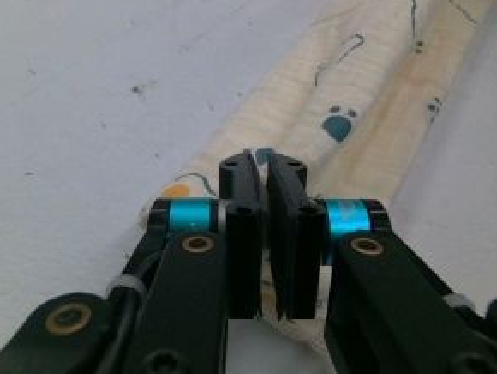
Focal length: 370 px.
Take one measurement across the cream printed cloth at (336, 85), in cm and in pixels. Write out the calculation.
Actual span: about 8.0 cm
Opposite edges: (293, 47), (414, 154)
Span in pixels = sqrt((414 - 293)^2 + (154 - 47)^2) = 162 px
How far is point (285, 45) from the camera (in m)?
0.217
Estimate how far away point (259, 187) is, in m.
0.094
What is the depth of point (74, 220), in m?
0.146
